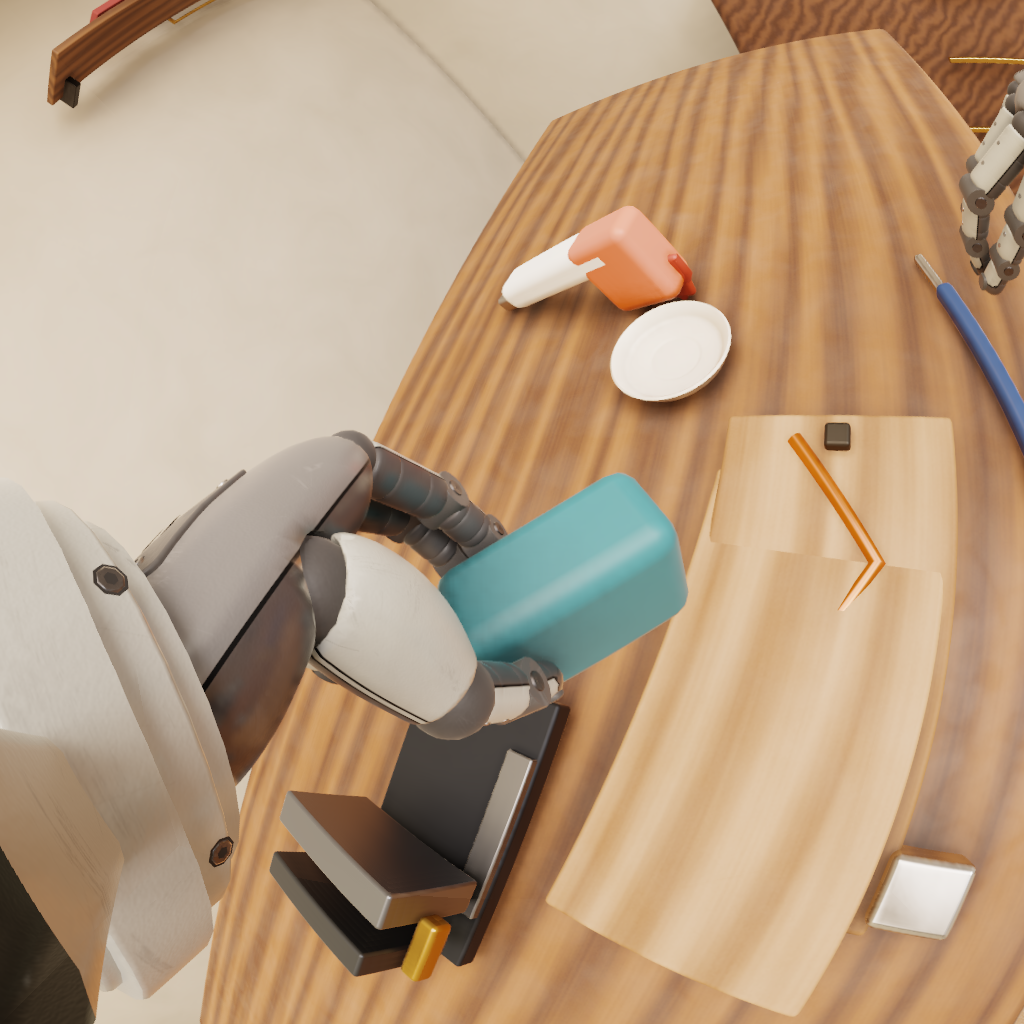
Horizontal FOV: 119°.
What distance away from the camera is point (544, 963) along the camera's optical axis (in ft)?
0.779

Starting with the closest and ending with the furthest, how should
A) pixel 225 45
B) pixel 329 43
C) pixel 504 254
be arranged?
pixel 504 254 → pixel 225 45 → pixel 329 43

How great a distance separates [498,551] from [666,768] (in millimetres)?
179

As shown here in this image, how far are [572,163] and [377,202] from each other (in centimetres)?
107.6

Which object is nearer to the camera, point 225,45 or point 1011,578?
point 1011,578

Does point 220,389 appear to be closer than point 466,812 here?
No

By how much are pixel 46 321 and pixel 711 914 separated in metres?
1.550

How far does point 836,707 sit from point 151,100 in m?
1.904

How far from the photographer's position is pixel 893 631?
19.7 centimetres

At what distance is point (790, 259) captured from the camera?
359 millimetres

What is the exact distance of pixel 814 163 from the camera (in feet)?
1.252

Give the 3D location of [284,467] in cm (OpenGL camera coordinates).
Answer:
(-4.2, 0.8, -8.4)

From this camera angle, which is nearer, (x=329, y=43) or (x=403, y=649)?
(x=403, y=649)

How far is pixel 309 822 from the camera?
0.261 meters

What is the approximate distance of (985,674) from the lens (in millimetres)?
169

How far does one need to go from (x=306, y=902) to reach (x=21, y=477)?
1.236 metres

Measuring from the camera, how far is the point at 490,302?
0.636 metres

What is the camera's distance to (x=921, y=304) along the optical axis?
0.868 ft

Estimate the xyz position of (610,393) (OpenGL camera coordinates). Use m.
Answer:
(0.088, 0.106, -0.428)

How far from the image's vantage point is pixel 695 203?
47.0 cm

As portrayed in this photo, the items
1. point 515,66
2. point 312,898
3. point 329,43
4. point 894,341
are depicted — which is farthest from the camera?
point 515,66

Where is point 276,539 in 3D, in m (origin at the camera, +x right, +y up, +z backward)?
(-0.035, -0.004, -0.068)

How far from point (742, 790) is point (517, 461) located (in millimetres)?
340
